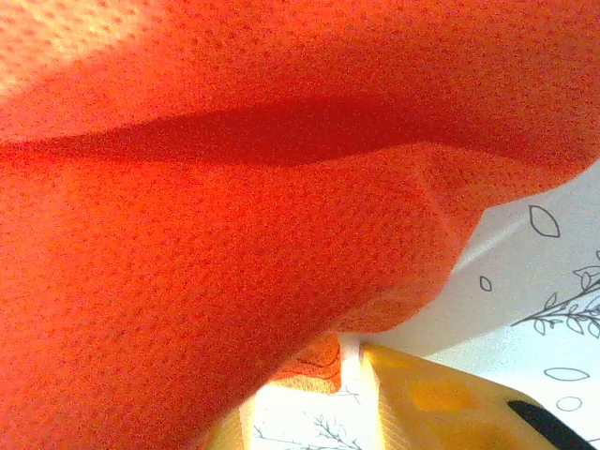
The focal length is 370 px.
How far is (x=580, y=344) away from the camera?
3.46 inches

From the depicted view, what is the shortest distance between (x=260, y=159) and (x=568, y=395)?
0.330 ft

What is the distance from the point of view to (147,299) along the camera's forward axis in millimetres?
51

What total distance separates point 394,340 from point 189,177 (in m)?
0.062

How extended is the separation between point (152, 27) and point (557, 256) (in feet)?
0.286

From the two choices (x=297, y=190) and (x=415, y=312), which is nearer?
(x=297, y=190)

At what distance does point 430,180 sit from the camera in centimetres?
6.4

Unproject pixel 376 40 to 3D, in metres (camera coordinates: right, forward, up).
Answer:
(0.011, 0.052, 0.026)

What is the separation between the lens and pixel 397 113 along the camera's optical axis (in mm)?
61

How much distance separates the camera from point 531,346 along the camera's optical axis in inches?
3.49

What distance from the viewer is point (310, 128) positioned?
0.062 meters

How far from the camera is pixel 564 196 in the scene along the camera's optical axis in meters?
0.072

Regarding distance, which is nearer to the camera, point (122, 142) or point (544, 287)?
point (122, 142)

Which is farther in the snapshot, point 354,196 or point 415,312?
point 415,312

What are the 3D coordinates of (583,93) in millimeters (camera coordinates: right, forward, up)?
(46, 59, 22)

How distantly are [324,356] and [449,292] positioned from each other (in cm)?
3.2

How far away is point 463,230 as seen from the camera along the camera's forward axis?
2.84 inches
